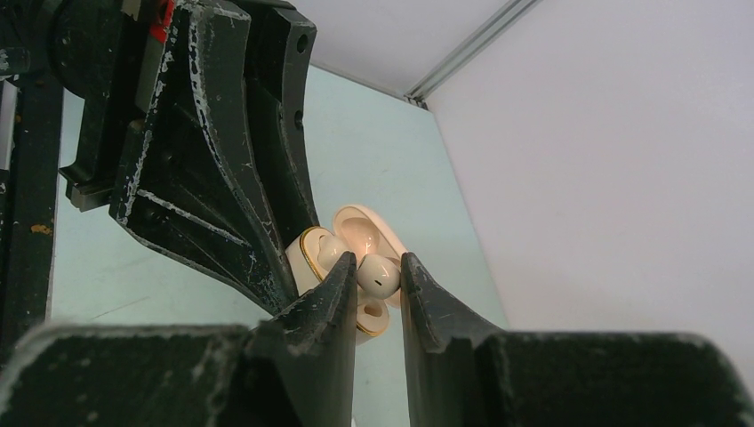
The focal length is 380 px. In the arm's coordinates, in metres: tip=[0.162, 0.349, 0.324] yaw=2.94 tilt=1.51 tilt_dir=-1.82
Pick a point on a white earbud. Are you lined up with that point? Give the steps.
White earbud: pixel (378, 275)
Spot straight below the gripper: (378, 260)
Gap right in the picture ≈ -0.003 m
Gap up in the picture ≈ -0.008 m
Picture right, in the arm's axes = (cos(yaw), sin(yaw)) = (cos(2.94), sin(2.94)) = (-0.980, 0.200)
Picture up, in the arm's axes = (-sin(yaw), cos(yaw)) = (-0.200, -0.980)
Move = gap right * picture right + gap up * picture up = -0.003 * (-0.980, 0.200) + (-0.008) * (-0.200, -0.980) = (0.005, 0.007) m
Target = tip + move = (0.162, 0.349) + (0.005, 0.007) = (0.167, 0.356) m
Length of the move = sqrt(0.005^2 + 0.007^2) = 0.009 m
Lined up (within 0.02 m)? 0.009 < 0.02, so yes
